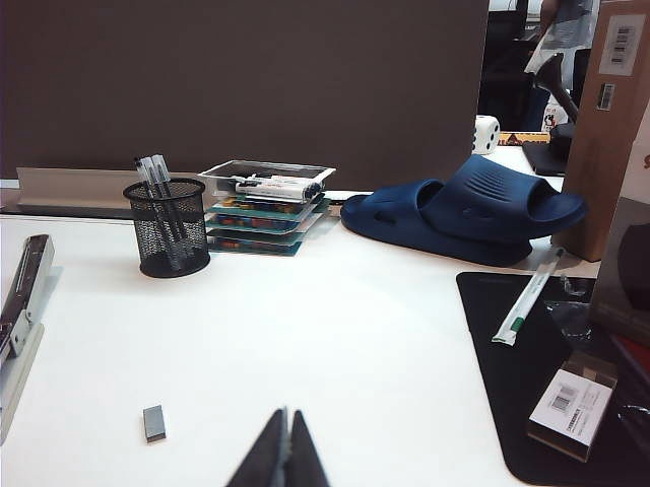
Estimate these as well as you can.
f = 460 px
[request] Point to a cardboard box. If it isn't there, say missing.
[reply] (609,122)
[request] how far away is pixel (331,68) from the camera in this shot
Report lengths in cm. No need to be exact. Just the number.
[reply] 72
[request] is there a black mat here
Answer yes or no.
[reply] yes
